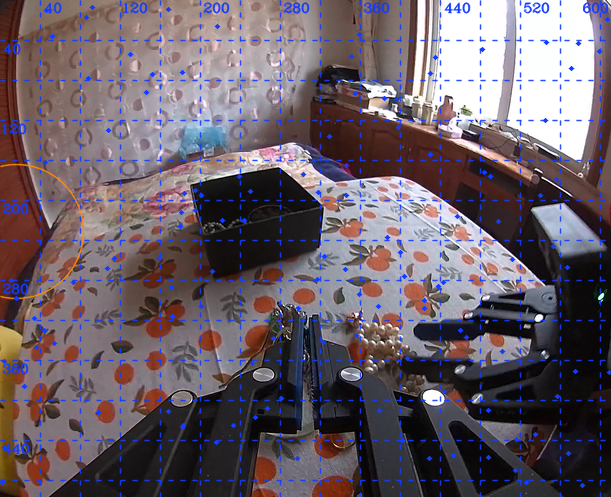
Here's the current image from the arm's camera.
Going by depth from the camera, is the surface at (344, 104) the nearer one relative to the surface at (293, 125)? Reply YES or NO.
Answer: YES
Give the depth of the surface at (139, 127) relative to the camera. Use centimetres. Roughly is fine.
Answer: 153
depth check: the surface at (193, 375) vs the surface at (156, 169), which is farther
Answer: surface at (156, 169)
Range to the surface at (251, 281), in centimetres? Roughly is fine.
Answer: 26
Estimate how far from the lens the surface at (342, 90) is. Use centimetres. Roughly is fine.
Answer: 172
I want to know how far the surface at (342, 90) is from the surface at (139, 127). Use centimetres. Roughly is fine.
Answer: 156
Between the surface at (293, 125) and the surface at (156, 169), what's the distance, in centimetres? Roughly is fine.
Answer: 123
